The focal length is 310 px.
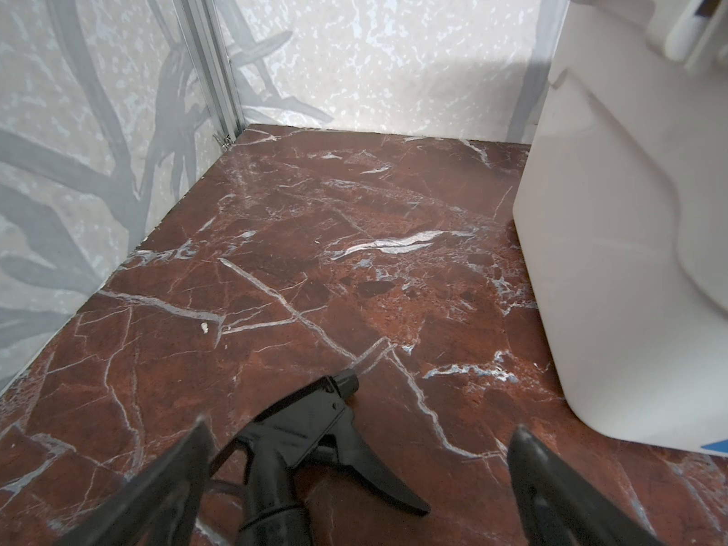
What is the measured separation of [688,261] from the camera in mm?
97

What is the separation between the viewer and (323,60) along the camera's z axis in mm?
382

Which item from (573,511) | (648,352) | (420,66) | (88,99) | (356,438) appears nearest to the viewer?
(573,511)

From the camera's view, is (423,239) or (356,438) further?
(423,239)

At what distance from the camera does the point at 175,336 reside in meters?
0.204

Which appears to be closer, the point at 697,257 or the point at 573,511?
the point at 573,511

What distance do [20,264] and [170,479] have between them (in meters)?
0.275

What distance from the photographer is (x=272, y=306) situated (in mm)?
219

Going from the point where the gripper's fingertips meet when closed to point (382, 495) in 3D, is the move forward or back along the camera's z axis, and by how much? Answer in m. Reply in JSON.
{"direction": "forward", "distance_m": 0.047}

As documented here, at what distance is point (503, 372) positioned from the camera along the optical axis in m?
0.188

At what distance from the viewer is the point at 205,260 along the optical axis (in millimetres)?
249

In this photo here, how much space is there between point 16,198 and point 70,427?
0.177 metres

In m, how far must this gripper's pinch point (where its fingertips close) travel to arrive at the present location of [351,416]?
0.064

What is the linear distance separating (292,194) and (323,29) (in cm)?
20.4

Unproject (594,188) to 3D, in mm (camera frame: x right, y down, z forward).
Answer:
(111, -38, 150)

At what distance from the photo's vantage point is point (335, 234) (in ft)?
0.879

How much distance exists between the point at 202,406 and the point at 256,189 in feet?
0.678

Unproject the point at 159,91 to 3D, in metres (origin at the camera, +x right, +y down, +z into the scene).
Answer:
(-0.228, -0.189, 0.335)

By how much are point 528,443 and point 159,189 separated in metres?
0.415

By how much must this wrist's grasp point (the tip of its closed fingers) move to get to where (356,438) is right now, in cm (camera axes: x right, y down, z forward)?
(-0.1, 2.5, 5.5)

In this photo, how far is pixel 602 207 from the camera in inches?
5.65

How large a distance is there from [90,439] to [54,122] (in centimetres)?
23.9

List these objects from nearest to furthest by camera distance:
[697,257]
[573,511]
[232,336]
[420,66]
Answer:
[573,511] < [697,257] < [232,336] < [420,66]

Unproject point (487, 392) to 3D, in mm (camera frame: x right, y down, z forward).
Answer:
(71, 65, 180)

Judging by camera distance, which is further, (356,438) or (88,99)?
(88,99)

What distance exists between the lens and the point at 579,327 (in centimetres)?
15.8

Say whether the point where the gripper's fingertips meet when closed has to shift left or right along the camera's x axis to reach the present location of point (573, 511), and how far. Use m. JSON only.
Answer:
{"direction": "right", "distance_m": 0.048}
